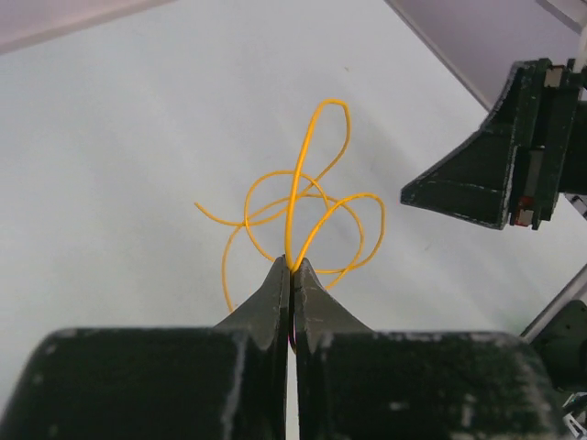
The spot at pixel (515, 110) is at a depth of 21.2 centimeters.
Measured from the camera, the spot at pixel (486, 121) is 22.8 centimeters away.
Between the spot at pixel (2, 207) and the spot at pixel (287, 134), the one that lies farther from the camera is the spot at pixel (287, 134).
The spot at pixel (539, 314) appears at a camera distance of 49.4 centimeters.
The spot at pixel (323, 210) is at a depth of 48.3 centimeters.
